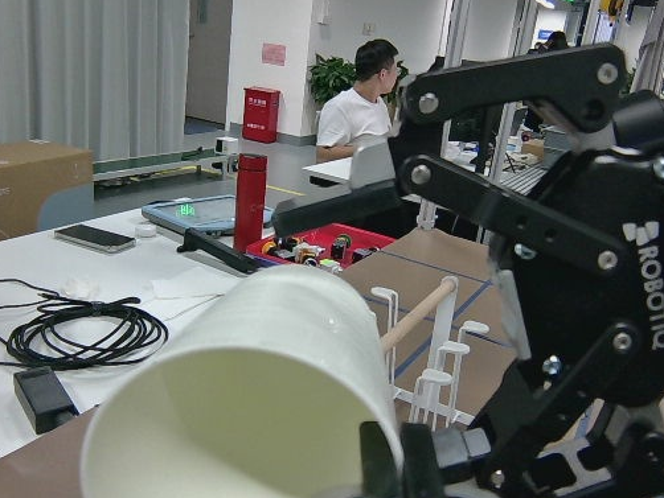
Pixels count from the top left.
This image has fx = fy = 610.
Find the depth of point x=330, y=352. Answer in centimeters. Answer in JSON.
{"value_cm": 14.9}
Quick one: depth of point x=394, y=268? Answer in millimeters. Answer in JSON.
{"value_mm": 1207}
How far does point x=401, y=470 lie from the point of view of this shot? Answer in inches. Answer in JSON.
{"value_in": 5.3}
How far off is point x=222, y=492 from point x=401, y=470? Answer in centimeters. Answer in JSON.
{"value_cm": 6.9}
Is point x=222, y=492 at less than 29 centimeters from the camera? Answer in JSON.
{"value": true}
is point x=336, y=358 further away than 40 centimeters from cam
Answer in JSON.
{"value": false}
